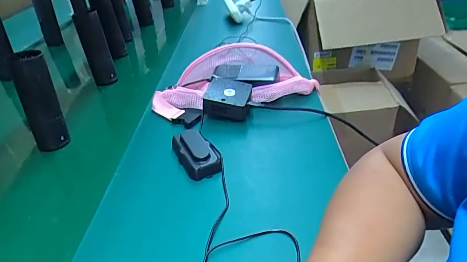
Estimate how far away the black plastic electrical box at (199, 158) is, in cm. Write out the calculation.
Endpoints: (185, 130), (208, 177)
True span ≈ 8.1 cm
Span in pixels = √((208 - 185)² + (177 - 130)²) = 52 px
Focal length ≈ 340 px
Distance = focal length · true span / span in pixels = 340 · 8.1 / 52 = 53.0 cm
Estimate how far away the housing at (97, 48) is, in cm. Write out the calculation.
Endpoints: (83, 12), (108, 85)
True span ≈ 17.7 cm
Span in pixels = √((108 - 83)² + (85 - 12)²) = 77 px
Distance = focal length · true span / span in pixels = 340 · 17.7 / 77 = 78.2 cm
